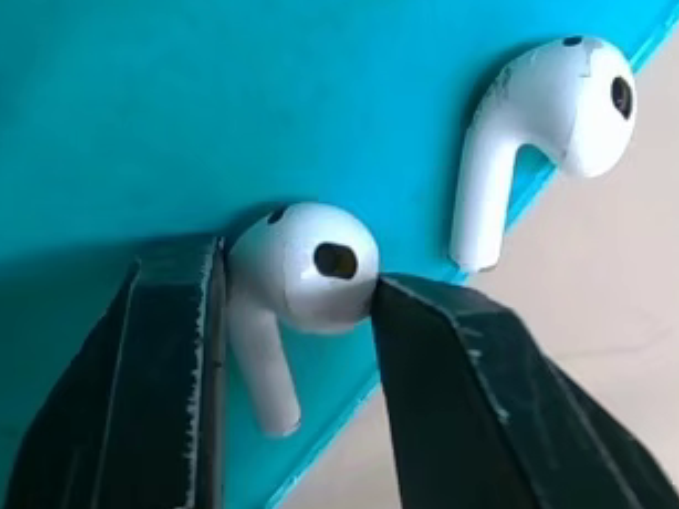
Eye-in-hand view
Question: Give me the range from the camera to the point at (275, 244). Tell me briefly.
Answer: Somewhere near 9.7 cm.

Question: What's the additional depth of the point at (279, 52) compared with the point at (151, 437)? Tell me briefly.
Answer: I'd say 3.0 cm.

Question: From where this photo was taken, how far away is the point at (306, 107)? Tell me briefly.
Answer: It's roughly 9.7 cm from the lens.

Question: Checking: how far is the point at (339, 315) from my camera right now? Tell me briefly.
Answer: 9.7 cm.

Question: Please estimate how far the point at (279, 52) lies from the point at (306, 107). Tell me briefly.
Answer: roughly 0.7 cm

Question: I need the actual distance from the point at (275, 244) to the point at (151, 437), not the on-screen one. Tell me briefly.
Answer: Approximately 3.8 cm.

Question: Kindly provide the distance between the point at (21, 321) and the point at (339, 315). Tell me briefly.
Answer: About 3.5 cm, straight-line.

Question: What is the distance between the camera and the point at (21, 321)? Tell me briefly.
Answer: That's 9.4 cm.

